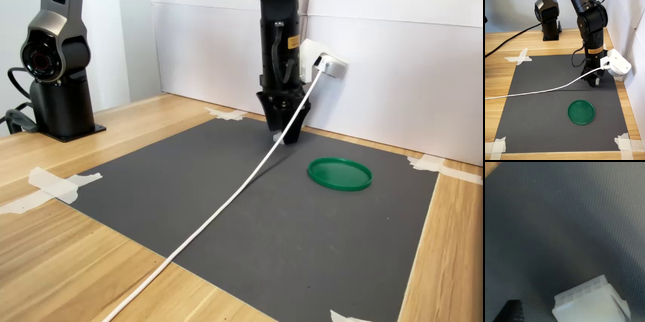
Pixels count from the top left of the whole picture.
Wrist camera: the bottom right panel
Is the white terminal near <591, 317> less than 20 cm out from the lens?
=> Yes
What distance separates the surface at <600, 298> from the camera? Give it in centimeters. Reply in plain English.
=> The estimated depth of the surface at <600, 298> from the camera is 11.5 cm.
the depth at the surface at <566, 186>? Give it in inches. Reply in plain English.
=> The z-distance from the camera to the surface at <566, 186> is 4.4 in.
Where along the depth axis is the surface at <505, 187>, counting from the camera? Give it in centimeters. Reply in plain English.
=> The surface at <505, 187> appears at a camera distance of 11.3 cm.
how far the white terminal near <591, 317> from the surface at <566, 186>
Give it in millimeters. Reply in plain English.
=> The straight-line distance between the white terminal near <591, 317> and the surface at <566, 186> is 54 mm.
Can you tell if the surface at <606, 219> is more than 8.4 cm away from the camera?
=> Yes
